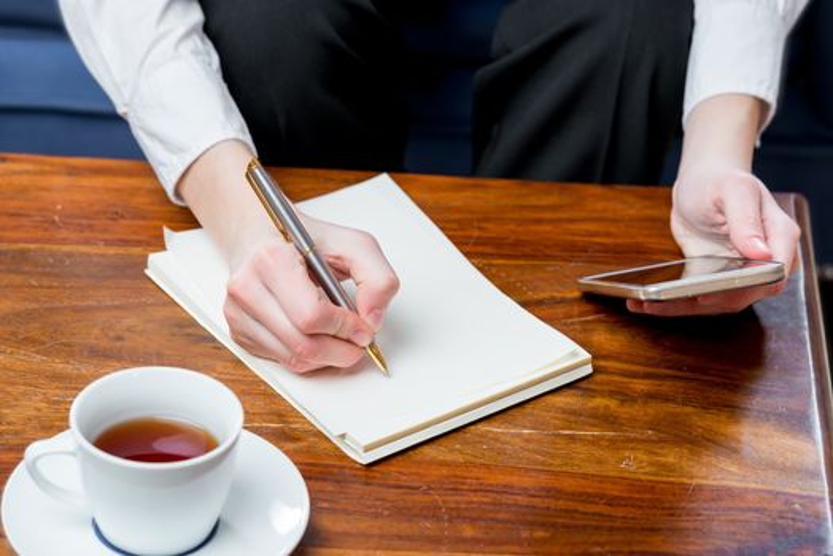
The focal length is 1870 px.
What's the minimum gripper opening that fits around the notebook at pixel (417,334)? approximately 5.4 inches
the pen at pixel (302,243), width approximately 0.4 inches
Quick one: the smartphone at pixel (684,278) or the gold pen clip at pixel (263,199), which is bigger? the smartphone
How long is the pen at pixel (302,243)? approximately 5.3 inches
